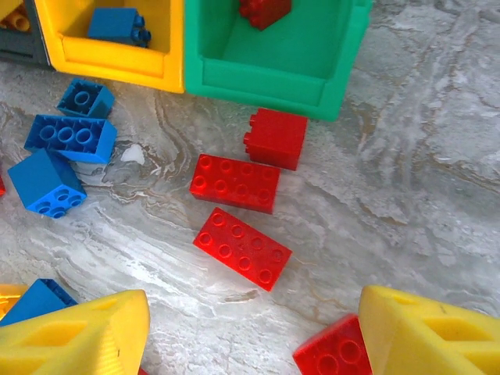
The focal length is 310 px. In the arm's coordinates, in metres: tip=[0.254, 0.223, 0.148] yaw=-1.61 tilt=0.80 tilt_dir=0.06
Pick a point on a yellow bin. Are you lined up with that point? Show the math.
Yellow bin: at (117, 66)
Spot straight below the gripper: (273, 302)
Offset right in the image ≈ -0.116 m
Offset up in the image ≈ 0.182 m
Image right, in the arm's axes = (cos(yaw), sin(yaw)) = (cos(-1.61), sin(-1.61)) = (-0.039, -0.999)
Image up, in the arm's axes = (-sin(yaw), cos(yaw)) = (0.999, -0.039)
Move = offset right × image right + offset up × image up = -0.116 × (-0.039, -0.999) + 0.182 × (0.999, -0.039) = (0.186, 0.109) m
New position = tip + move = (0.254, 0.223) + (0.186, 0.109) = (0.440, 0.332) m
Length of the move = √(0.186² + 0.109²) = 0.216 m
Lined up (within 0.02 m)? 0.216 ≥ 0.02, so no
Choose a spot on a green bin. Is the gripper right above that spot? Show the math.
Green bin: at (273, 85)
Spot straight below the gripper: (273, 302)
Offset right in the image ≈ 0.009 m
Offset up in the image ≈ 0.149 m
Image right, in the arm's axes = (cos(yaw), sin(yaw)) = (cos(-1.61), sin(-1.61)) = (-0.039, -0.999)
Image up, in the arm's axes = (-sin(yaw), cos(yaw)) = (0.999, -0.039)
Move = offset right × image right + offset up × image up = 0.009 × (-0.039, -0.999) + 0.149 × (0.999, -0.039) = (0.148, -0.015) m
New position = tip + move = (0.254, 0.223) + (0.148, -0.015) = (0.402, 0.208) m
Length of the move = √(0.148² + (-0.015)²) = 0.149 m
Lined up (within 0.02 m)? 0.149 ≥ 0.02, so no
